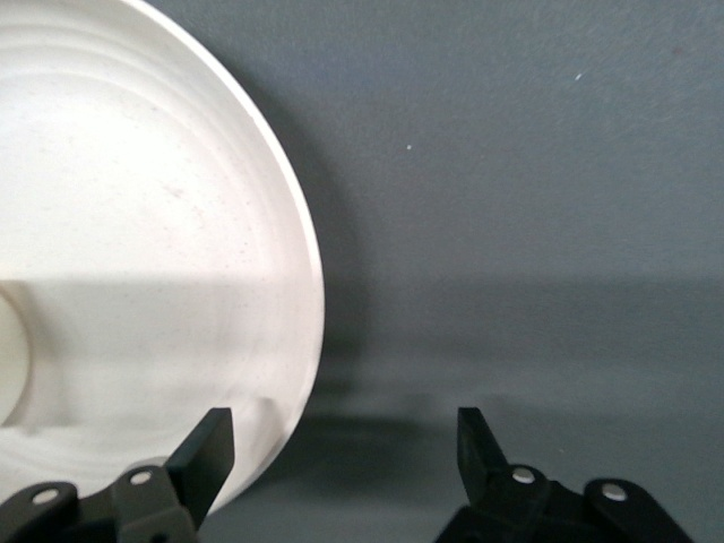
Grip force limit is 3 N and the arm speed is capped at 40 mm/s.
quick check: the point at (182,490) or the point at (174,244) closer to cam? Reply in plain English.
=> Comparing how far the point at (182,490) and the point at (174,244) are from the camera, the nearer is the point at (182,490).
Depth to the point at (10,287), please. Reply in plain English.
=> The image puts the point at (10,287) at a depth of 0.170 m.
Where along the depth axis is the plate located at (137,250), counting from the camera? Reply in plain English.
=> The distance from the camera to the plate located at (137,250) is 0.164 m.
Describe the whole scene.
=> A round white plate, cut off by the left edge of the photo, rests on a plain grey surface, with part of a pale rounded object on it at the far left. Two black gripper fingers reach in from the bottom, and soft shadows fall across the plate and the surface.
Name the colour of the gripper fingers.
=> The gripper fingers are black.
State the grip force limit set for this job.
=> 3 N
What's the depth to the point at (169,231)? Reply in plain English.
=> From the viewpoint of this photo, the point at (169,231) is 0.162 m away.
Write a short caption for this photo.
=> Gripper above a white plate
